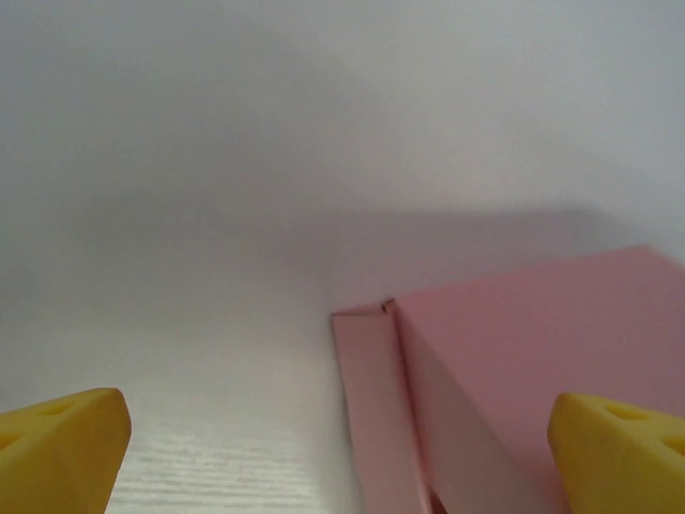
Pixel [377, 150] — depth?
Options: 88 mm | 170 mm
170 mm
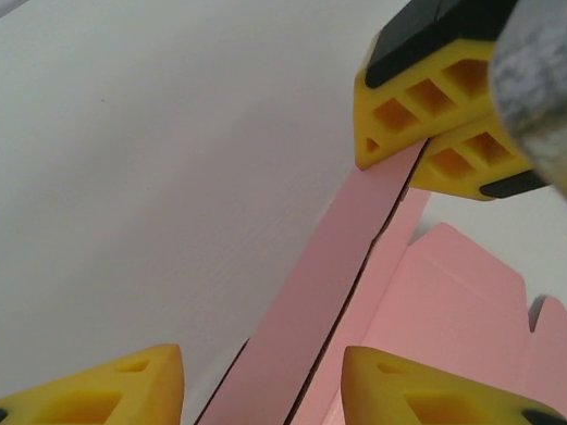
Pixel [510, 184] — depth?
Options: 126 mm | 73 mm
126 mm
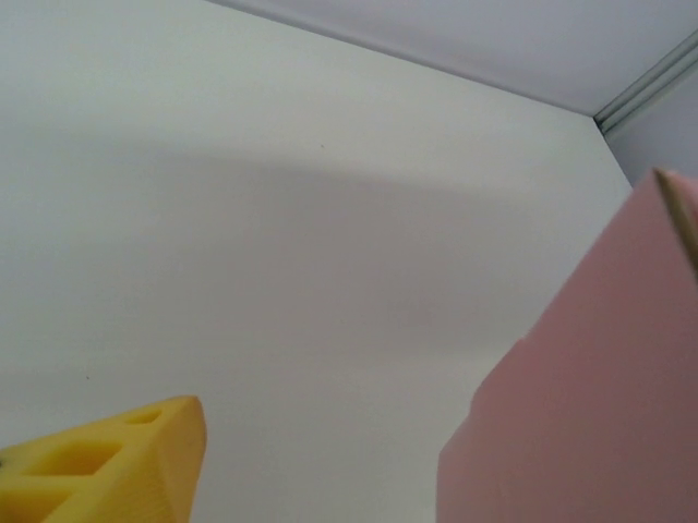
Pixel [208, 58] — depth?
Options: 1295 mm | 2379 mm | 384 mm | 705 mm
384 mm
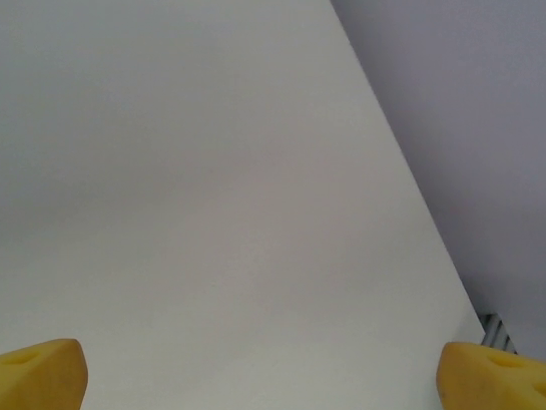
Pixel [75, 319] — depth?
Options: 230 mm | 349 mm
230 mm
